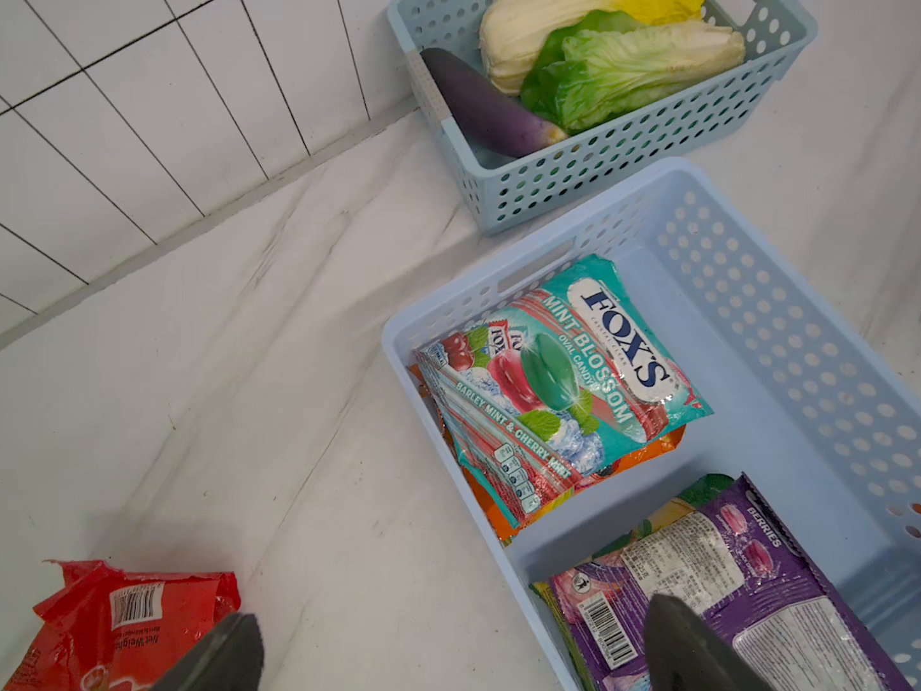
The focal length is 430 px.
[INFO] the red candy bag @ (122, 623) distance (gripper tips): 28.4cm
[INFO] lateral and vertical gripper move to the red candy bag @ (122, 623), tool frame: 19.7cm to the left; 16.6cm down
